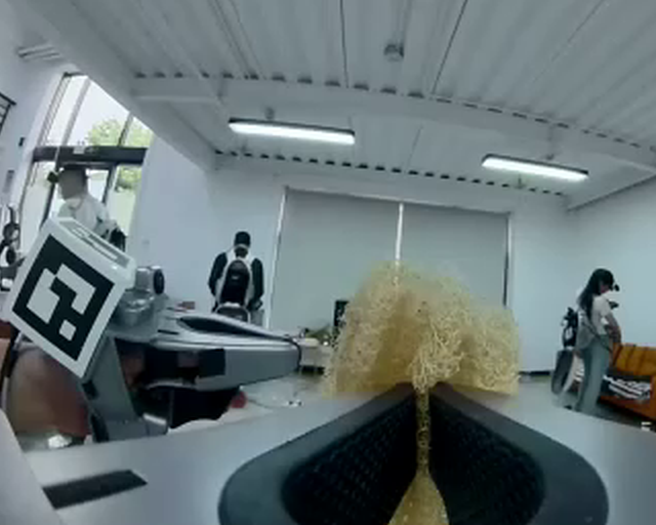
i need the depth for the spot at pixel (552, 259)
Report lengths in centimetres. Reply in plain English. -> From the lens, the spot at pixel (552, 259) is about 363cm away.
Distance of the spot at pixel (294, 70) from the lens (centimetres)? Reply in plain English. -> From where the picture was taken, the spot at pixel (294, 70) is about 221cm away.
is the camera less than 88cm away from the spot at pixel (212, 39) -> No.
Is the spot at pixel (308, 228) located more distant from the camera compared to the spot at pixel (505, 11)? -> Yes.
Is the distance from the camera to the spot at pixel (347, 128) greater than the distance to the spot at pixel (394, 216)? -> No.
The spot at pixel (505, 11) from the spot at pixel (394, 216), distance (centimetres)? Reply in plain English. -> The vector from the spot at pixel (505, 11) to the spot at pixel (394, 216) has a length of 298cm.
